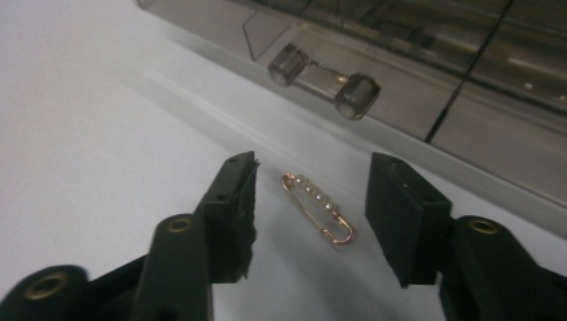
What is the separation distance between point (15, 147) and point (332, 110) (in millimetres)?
168

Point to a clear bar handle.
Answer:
[324,76]

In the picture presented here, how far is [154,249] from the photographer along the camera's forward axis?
0.060 meters

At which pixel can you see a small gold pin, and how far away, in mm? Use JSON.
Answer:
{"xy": [318, 209], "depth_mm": 121}

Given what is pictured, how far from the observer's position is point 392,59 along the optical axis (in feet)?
0.243

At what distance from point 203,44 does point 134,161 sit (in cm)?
8.4

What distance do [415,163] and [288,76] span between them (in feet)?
0.234

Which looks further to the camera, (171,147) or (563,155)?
(171,147)

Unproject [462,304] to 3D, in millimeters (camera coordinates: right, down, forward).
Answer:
(39, 31, 62)

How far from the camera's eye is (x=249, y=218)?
3.31 inches

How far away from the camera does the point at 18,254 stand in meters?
0.124

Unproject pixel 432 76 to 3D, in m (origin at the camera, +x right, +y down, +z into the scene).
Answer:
(0.036, -0.020, 0.070)

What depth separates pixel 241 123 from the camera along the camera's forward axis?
146 mm

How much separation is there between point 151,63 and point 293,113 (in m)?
0.096

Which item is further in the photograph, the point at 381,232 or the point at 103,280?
the point at 381,232

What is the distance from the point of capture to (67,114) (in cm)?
16.1

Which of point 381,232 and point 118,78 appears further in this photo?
point 118,78

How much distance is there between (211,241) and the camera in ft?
0.238

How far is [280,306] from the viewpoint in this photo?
0.344ft
